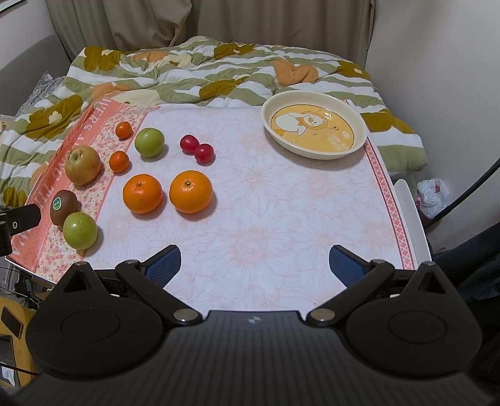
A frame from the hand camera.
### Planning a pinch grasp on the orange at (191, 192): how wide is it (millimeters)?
59 mm

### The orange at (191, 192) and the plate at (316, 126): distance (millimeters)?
276 mm

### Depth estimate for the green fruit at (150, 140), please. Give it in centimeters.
35.3 cm

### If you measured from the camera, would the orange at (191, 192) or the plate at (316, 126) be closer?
the orange

